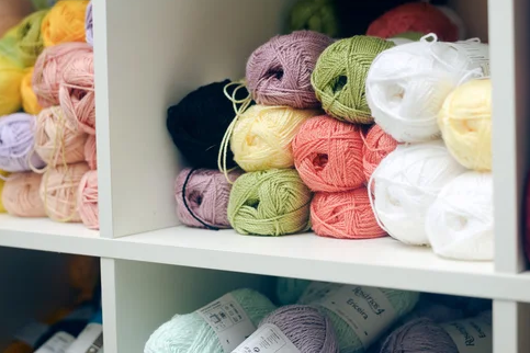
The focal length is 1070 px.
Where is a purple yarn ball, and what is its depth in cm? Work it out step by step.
Pixel: (285, 69)
Edges: (258, 103), (317, 33)
Size in the image = √((317 - 258)² + (103 - 33)²) = 92 px
True size ≈ 7.7 cm
Depth = focal length · true size / size in the image = 1070 · 7.7 / 92 = 89.6 cm
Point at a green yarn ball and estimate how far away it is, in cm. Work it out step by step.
Pixel: (347, 77)
Edges: (335, 117), (359, 36)
Size in the image = √((359 - 335)² + (117 - 36)²) = 84 px
True size ≈ 6.8 cm
Depth = focal length · true size / size in the image = 1070 · 6.8 / 84 = 86.6 cm
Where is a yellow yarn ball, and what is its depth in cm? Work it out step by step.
Pixel: (469, 124)
Edges: (468, 82), (470, 168)
Size in the image = √((470 - 468)² + (168 - 82)²) = 86 px
True size ≈ 6.0 cm
Depth = focal length · true size / size in the image = 1070 · 6.0 / 86 = 74.7 cm
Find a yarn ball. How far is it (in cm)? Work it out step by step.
Pixel: (417, 86)
Edges: (376, 122), (475, 41)
Size in the image = √((475 - 376)² + (122 - 41)²) = 128 px
True size ≈ 9.5 cm
Depth = focal length · true size / size in the image = 1070 · 9.5 / 128 = 79.4 cm
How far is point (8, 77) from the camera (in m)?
1.038
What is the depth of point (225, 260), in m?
0.831
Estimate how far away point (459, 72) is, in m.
0.795
